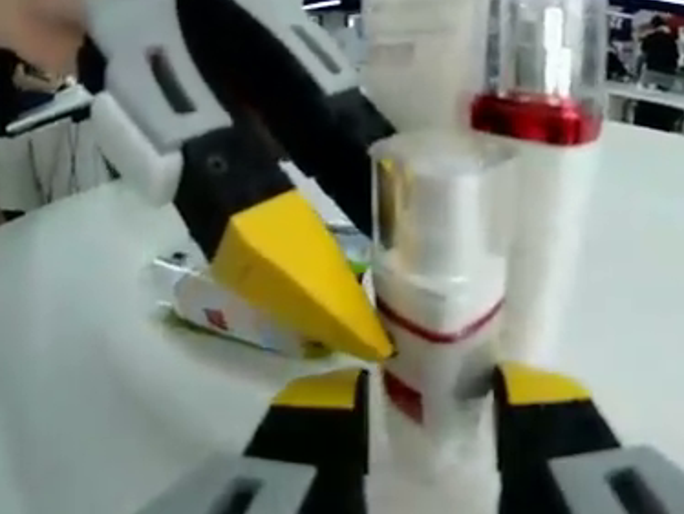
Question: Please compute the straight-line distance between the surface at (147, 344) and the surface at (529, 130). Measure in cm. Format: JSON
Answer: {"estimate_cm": 22.4}

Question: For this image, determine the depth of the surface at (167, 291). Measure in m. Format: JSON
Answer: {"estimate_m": 0.254}

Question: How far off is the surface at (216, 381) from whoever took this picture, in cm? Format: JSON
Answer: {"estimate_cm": 18.2}

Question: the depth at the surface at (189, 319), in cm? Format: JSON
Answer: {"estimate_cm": 21.3}

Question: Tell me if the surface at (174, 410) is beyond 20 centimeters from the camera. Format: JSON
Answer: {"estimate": false}

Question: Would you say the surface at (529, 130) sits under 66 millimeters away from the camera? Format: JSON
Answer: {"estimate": false}

